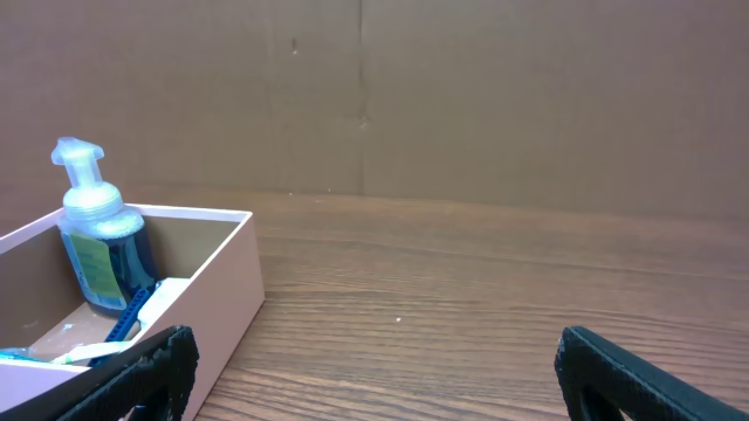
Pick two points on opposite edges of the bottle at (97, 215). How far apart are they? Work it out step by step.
True size ≈ 15.4 cm
Edges: (67, 137), (129, 298)
Size in pixels = √((129 - 67)² + (298 - 137)²) = 173 px
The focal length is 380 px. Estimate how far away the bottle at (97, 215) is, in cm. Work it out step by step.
Depth = focal length · true size / size in pixels = 380 · 15.4 / 173 = 33.8 cm
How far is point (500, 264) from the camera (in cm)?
45.7
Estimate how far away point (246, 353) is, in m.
0.332
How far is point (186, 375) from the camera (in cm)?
9.3
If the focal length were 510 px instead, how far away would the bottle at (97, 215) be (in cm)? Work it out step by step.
Depth = focal length · true size / size in pixels = 510 · 15.4 / 173 = 45.4 cm
